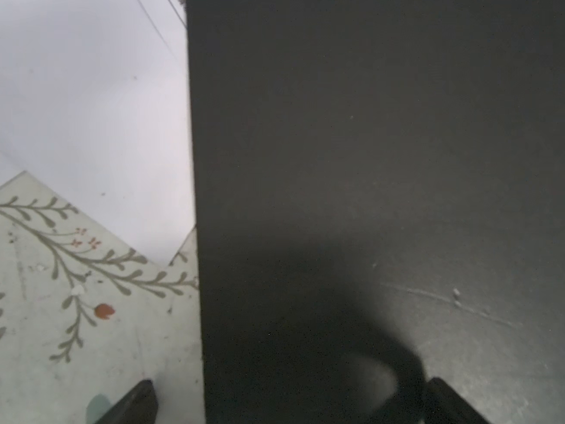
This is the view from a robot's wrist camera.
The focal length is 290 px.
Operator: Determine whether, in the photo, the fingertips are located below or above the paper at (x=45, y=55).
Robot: below
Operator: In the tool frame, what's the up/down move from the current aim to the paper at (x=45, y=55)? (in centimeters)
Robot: 9 cm up
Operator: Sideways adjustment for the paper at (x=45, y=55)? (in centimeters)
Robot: 8 cm to the left
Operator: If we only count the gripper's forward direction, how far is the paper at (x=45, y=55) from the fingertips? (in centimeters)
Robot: 5 cm
